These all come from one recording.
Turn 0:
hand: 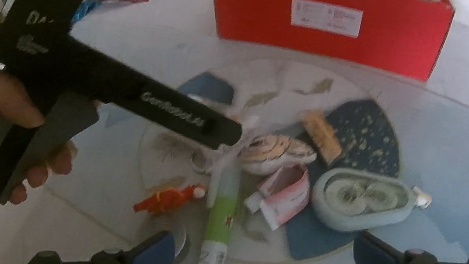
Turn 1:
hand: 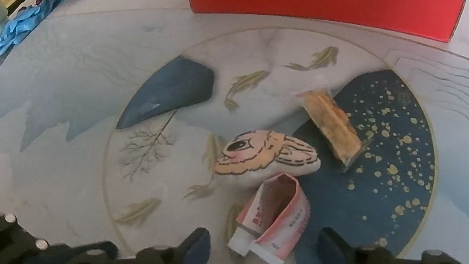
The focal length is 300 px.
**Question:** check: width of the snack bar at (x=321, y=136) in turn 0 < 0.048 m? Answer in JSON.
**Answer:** {"answer": true}

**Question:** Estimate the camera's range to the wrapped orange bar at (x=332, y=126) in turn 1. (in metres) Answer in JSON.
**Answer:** {"answer_m": 0.184}

